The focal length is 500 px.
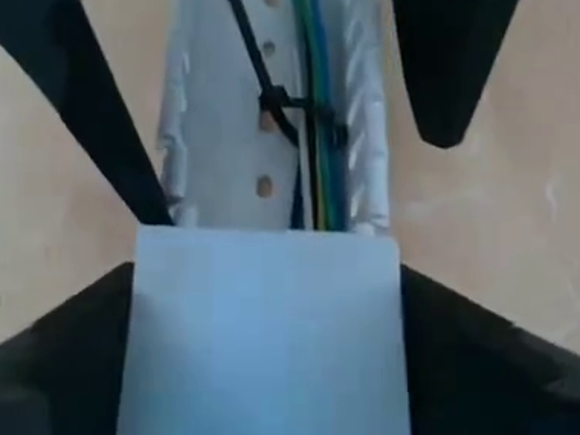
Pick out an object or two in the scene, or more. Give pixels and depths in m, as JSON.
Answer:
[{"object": "black ziptie", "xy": [277, 101], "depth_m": 0.159}]

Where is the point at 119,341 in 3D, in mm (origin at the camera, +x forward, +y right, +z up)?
(79, -28, -20)

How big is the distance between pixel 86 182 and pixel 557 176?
14.6 centimetres

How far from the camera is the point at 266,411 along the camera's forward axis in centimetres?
8.2

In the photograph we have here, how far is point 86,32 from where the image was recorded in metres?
0.07

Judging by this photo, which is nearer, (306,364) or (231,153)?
(306,364)

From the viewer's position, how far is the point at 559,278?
155mm

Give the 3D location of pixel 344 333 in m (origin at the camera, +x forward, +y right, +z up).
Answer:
(0.088, 0.009, -0.020)

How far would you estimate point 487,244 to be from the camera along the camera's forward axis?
15.6 centimetres

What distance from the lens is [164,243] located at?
90mm

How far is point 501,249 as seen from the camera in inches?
6.15

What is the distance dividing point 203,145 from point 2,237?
0.07 metres

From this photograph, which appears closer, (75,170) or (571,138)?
(75,170)

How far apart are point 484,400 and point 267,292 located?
37 mm

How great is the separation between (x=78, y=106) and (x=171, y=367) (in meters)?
0.05

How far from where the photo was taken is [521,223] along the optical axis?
16.0 cm

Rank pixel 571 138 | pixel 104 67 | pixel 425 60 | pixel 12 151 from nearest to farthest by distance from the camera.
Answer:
pixel 104 67, pixel 425 60, pixel 12 151, pixel 571 138

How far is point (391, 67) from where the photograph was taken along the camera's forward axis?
173 millimetres
